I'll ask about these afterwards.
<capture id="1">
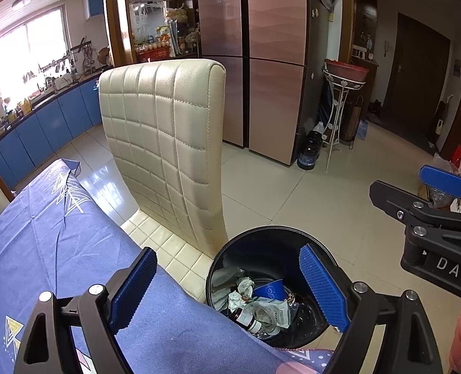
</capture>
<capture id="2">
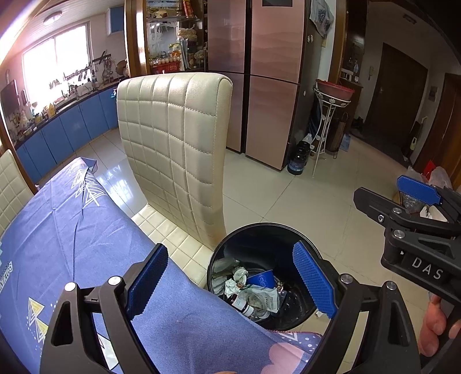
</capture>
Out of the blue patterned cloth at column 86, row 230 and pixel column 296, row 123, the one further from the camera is pixel column 296, row 123.
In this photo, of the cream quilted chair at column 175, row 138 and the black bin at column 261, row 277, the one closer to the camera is the cream quilted chair.
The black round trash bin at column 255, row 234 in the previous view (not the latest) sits 14.0 inches from the camera.
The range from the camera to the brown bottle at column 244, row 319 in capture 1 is 14.3 inches.
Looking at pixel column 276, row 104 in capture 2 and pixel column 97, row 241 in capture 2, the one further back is pixel column 276, row 104 in capture 2.
